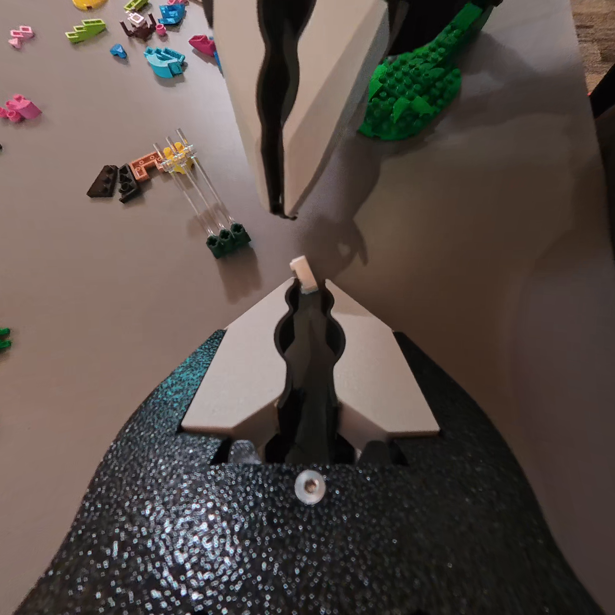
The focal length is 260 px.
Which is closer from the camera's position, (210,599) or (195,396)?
(210,599)

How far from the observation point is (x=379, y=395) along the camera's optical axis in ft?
0.236

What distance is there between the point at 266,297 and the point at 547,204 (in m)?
0.187

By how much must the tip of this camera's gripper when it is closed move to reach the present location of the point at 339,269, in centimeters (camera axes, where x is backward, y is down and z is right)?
(-0.6, -0.8, 1.9)

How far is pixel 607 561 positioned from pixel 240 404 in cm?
18.1

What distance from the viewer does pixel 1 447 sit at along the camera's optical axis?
0.137 meters

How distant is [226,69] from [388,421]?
12.7cm

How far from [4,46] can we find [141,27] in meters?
0.126

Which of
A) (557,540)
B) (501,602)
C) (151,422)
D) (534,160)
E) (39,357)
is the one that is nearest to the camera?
(501,602)

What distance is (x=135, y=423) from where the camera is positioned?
0.064m

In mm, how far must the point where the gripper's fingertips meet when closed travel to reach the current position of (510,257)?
123

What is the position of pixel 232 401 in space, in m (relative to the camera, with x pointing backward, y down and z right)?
(-0.070, 0.025, -0.020)

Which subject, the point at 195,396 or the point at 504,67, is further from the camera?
the point at 504,67

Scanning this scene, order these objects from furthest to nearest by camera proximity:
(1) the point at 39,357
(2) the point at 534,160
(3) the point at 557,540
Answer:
(2) the point at 534,160 → (1) the point at 39,357 → (3) the point at 557,540

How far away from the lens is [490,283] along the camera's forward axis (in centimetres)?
15.1

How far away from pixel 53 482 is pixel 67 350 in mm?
68

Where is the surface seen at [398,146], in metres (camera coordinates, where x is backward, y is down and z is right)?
(-0.180, -0.112, 0.064)

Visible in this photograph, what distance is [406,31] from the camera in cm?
9.7

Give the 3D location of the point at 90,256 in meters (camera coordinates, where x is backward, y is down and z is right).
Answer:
(-0.166, -0.033, -0.140)

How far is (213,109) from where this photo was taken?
0.196m

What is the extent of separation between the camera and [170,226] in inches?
6.70

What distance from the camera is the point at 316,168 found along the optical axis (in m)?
0.093

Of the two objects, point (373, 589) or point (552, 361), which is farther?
point (552, 361)

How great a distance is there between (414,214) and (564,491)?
0.534ft

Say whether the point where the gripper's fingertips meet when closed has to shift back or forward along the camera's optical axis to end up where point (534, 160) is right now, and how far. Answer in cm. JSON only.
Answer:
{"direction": "forward", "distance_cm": 2.0}

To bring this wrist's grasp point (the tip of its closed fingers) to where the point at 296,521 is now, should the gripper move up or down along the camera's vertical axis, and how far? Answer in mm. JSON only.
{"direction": "down", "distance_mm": 53}

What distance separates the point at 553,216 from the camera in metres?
0.161
